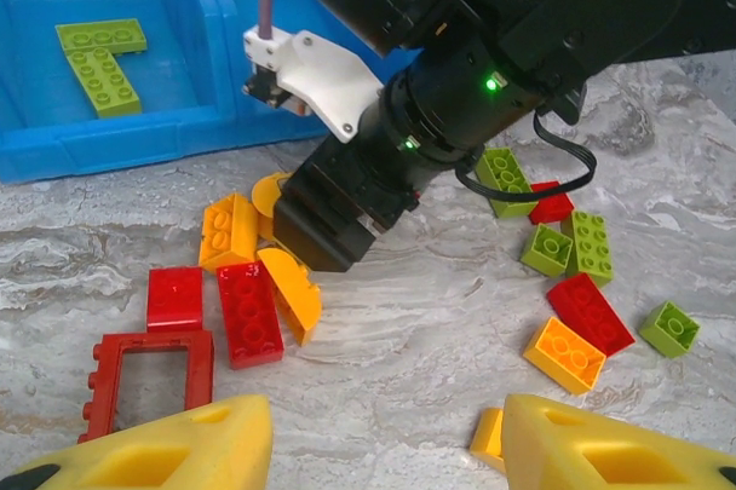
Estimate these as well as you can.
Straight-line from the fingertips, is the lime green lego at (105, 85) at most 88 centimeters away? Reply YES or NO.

YES

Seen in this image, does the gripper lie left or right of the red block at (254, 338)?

right

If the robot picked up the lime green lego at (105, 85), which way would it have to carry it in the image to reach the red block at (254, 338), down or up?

down

